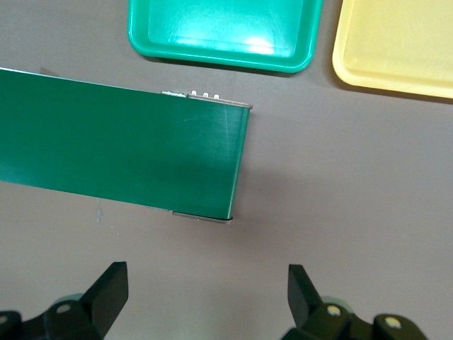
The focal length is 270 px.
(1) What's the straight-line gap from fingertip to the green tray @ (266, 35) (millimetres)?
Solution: 338 millimeters
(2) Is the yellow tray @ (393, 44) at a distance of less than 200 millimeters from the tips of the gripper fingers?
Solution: no
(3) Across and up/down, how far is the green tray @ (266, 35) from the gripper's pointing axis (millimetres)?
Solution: 67 millimeters to the right, 223 millimeters up
